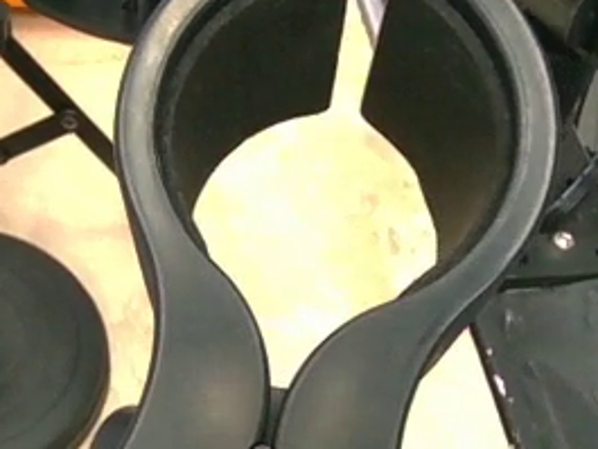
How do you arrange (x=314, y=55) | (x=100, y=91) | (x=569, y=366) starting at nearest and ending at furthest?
(x=314, y=55)
(x=569, y=366)
(x=100, y=91)

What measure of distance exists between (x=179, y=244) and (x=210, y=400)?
16 mm

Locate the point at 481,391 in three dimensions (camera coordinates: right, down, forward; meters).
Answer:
(0.074, 0.068, 0.388)

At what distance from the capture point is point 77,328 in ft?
1.17

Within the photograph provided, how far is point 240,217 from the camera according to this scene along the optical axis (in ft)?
1.38

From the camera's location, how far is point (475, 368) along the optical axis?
1.294 ft

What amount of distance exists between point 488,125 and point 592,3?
0.28 metres

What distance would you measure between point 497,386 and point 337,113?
0.16 m

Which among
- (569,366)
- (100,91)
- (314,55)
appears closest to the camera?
(314,55)

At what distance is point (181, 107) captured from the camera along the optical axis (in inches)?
4.49

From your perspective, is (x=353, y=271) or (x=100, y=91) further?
(x=100, y=91)

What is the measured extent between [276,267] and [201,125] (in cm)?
28.5

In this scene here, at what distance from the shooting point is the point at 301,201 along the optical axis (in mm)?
431

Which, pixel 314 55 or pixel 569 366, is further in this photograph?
pixel 569 366

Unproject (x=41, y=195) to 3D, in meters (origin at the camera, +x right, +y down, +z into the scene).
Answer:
(-0.107, -0.011, 0.404)

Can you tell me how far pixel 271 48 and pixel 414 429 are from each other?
0.881ft

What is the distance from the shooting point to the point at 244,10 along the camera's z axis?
0.386ft

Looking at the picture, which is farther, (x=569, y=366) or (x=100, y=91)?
(x=100, y=91)

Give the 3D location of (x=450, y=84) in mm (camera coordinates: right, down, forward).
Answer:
(18, -17, 122)

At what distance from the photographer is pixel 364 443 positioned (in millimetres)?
91

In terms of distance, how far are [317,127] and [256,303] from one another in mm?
108

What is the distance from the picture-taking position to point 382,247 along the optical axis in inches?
16.77

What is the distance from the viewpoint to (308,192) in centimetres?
43.6
